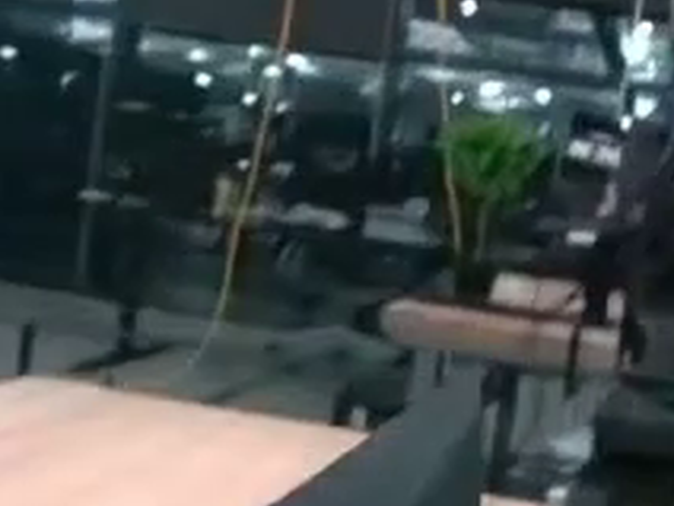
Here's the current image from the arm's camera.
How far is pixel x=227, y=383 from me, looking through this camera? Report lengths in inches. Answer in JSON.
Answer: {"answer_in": 173.0}
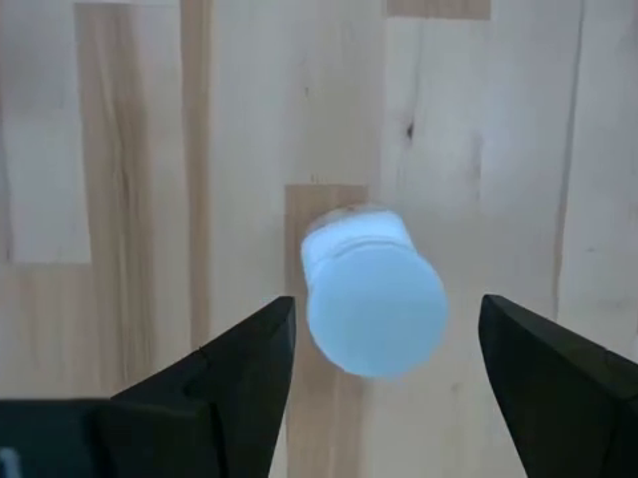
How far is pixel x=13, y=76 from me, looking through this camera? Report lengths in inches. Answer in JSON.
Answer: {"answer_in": 7.4}
